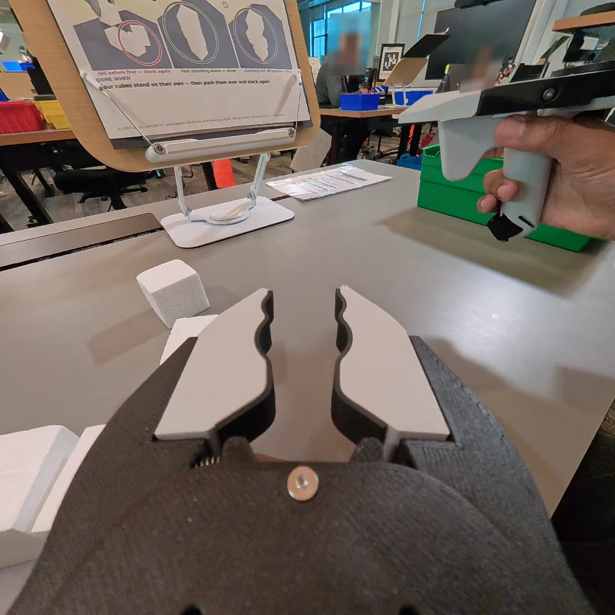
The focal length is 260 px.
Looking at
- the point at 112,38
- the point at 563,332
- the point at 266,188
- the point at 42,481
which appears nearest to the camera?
the point at 42,481

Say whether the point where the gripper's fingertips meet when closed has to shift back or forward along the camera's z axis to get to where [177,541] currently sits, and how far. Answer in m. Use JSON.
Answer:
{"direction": "back", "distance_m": 0.101}

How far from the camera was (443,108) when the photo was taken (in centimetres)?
18.5

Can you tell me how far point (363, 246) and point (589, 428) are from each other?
1.015 ft

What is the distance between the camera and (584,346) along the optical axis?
243 mm

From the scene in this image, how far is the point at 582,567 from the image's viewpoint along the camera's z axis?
170 mm

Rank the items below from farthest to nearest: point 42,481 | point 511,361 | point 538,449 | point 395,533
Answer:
point 511,361
point 538,449
point 42,481
point 395,533

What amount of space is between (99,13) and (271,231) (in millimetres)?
303

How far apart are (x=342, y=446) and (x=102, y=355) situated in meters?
0.240

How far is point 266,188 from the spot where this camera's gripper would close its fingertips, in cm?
60.2

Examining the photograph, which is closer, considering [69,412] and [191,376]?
[191,376]

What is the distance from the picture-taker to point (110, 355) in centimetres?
25.1

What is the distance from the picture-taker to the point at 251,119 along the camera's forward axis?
36.9 centimetres

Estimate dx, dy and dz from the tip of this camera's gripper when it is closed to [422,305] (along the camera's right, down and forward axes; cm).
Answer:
(13.3, 0.7, 15.0)

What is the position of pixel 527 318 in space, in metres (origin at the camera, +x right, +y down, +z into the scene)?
(0.233, 0.012, 0.273)

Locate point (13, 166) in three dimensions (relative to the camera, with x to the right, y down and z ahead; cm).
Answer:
(-141.9, -68.1, 124.5)

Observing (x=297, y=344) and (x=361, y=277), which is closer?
(x=297, y=344)

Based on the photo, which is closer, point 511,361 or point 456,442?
point 456,442

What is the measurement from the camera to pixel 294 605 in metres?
0.037

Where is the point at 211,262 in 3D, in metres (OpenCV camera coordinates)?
(-0.141, -0.066, 0.381)

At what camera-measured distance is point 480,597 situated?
0.038 meters

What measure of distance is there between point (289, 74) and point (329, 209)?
0.220m

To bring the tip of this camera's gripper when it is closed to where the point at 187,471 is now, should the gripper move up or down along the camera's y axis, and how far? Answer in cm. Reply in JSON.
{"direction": "down", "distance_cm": 4.2}

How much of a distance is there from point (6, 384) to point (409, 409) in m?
0.337

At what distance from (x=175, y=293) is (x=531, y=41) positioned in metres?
7.187

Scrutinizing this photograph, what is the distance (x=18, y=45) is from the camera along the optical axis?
11.179ft

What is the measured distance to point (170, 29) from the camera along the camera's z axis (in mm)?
311
